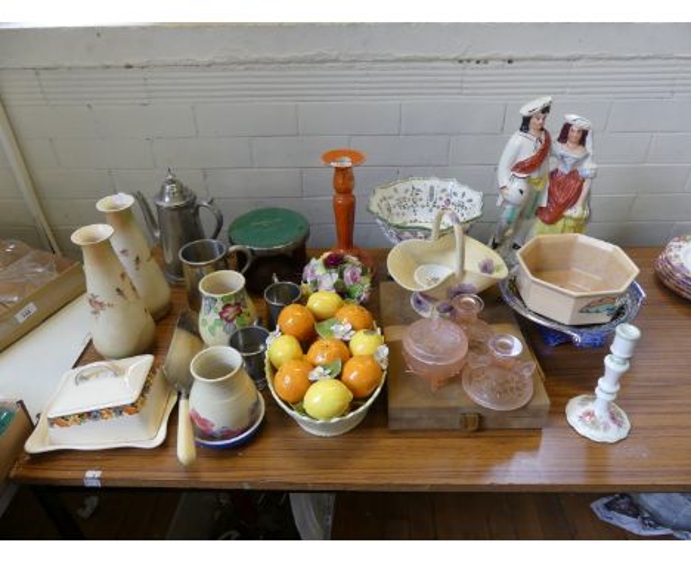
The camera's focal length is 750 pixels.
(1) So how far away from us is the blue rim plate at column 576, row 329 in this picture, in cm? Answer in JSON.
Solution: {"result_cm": 111.8}
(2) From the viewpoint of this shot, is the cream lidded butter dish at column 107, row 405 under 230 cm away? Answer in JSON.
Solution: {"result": true}
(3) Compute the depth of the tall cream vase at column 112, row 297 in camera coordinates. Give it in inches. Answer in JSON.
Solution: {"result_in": 43.7}
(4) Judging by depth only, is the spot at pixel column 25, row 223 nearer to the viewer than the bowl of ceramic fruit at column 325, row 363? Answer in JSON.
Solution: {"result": false}
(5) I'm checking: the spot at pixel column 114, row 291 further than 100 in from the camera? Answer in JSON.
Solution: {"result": false}
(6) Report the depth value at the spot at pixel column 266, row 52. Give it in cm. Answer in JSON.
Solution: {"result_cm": 138.4}
